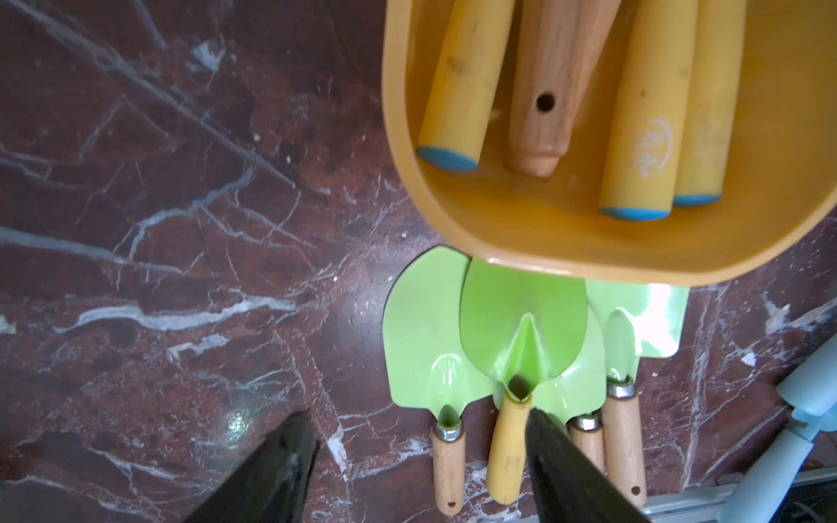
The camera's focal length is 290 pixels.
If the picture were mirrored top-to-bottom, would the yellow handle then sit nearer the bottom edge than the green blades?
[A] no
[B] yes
A

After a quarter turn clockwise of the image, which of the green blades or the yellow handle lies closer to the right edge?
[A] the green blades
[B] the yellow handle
A

